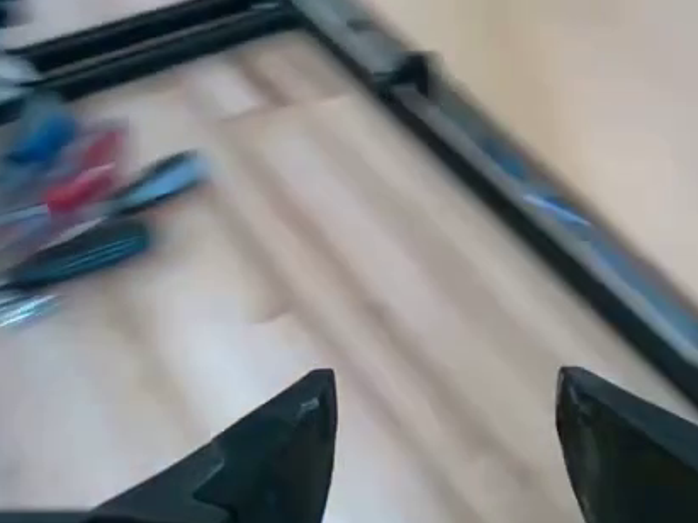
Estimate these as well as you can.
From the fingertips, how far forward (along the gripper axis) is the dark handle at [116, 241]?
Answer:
The dark handle at [116, 241] is 12.3 inches ahead.
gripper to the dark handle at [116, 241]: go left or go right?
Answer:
For the dark handle at [116, 241], it's left.
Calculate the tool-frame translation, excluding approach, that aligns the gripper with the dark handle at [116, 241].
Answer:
It's 9.0 inches left and 2.0 inches down in the gripper's frame.
